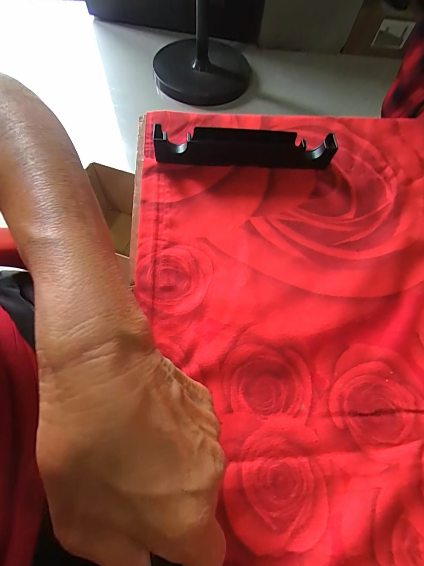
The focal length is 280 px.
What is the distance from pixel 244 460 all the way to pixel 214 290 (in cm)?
13.3

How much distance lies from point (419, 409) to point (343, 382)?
0.201 ft

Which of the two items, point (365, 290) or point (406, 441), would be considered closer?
point (406, 441)

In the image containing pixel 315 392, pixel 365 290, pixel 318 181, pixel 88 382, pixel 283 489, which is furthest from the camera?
pixel 318 181

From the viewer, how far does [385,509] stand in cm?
19.1

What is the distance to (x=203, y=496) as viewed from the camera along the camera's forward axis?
0.123 m

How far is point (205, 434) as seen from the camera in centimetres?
13.9

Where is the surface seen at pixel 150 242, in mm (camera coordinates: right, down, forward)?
(-60, -39, 268)

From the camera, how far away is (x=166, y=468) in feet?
0.387

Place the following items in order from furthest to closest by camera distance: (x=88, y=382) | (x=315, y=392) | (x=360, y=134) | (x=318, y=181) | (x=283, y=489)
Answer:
1. (x=360, y=134)
2. (x=318, y=181)
3. (x=315, y=392)
4. (x=283, y=489)
5. (x=88, y=382)

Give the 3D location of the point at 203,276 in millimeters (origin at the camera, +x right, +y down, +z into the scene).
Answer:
(-8, -6, 259)

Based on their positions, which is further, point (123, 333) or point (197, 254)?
point (197, 254)

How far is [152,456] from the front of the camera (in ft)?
0.380

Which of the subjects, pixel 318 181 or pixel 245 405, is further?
pixel 318 181

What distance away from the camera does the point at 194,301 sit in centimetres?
24.8

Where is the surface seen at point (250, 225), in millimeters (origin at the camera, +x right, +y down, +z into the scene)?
(40, -59, 287)

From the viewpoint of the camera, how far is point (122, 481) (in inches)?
4.26

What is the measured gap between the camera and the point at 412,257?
0.278m

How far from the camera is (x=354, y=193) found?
0.310m

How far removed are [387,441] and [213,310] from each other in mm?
167

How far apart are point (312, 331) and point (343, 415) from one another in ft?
0.222

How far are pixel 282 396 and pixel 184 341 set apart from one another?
9.0cm
